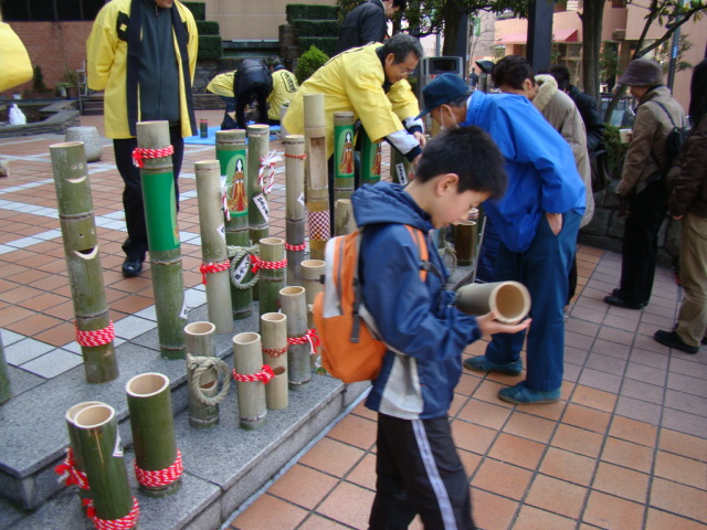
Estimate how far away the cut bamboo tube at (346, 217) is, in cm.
346.1
